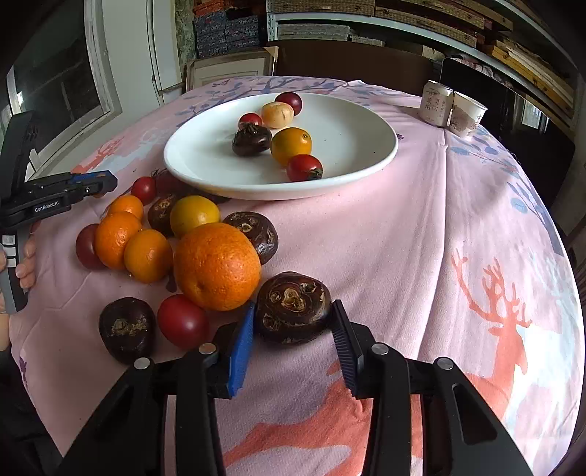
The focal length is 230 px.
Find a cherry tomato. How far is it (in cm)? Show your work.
Position in the image: (304, 166)
Endpoints: (286, 169), (321, 165)
Apparent size = sqrt((321 - 286)**2 + (169 - 165)**2) = 35 px
Physical size ~ 2.8 cm
Depth = focal length * physical size / apparent size = 230 * 2.8 / 35 = 18.4 cm
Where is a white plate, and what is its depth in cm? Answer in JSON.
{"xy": [355, 142], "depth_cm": 23.8}
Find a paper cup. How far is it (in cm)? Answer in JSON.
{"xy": [467, 123], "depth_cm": 28.1}
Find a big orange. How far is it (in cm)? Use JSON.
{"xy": [216, 265], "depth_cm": 10.0}
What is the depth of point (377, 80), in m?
0.85
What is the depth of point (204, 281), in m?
0.10
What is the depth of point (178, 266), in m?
0.10
